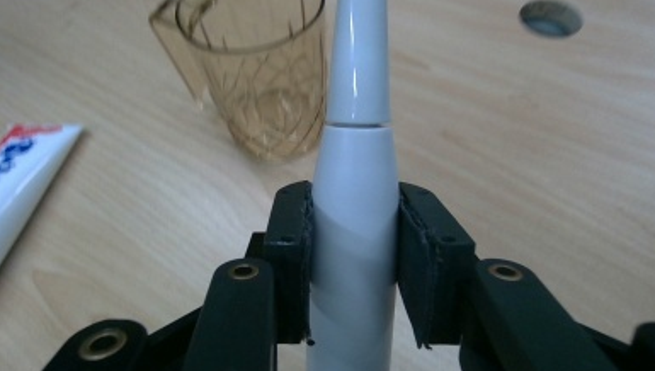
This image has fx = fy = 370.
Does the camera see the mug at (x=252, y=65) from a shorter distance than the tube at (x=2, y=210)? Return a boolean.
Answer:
true
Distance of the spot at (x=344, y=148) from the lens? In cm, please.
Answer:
8.8 centimetres
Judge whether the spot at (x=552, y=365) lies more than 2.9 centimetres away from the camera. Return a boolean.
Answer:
true
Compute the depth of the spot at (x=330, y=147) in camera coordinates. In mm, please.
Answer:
90 millimetres
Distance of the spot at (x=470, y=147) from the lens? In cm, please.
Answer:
25.6 centimetres
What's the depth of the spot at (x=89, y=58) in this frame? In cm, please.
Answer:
32.1 centimetres
